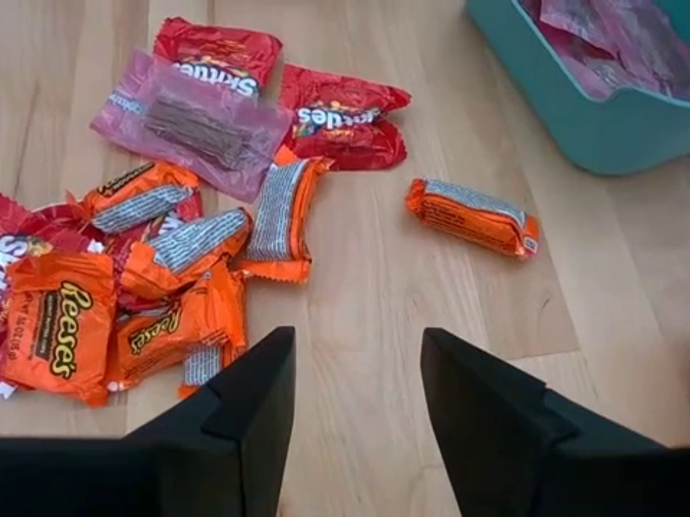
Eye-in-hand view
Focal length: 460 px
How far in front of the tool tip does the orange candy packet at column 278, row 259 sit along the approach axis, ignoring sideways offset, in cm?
~13.3 cm
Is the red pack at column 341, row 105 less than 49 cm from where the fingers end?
yes
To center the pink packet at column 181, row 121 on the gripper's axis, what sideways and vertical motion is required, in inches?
left 3.7 in / up 1.5 in
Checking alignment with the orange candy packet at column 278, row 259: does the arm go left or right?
left
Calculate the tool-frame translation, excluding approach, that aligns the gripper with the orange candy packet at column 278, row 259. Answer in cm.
left 3.2 cm / down 2.9 cm
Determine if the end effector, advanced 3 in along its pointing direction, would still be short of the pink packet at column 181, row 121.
yes
